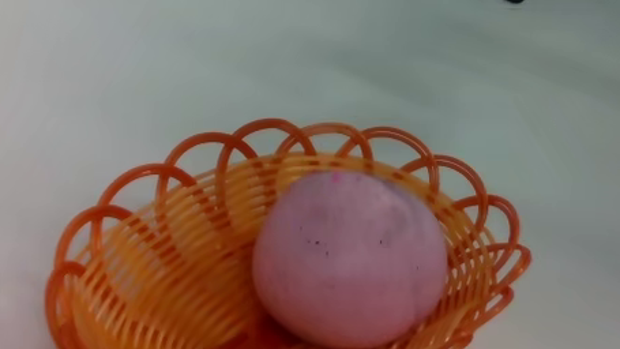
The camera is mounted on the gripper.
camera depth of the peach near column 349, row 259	24.7 centimeters
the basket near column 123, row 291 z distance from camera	25.0 centimeters
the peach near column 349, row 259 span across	6.2 centimeters
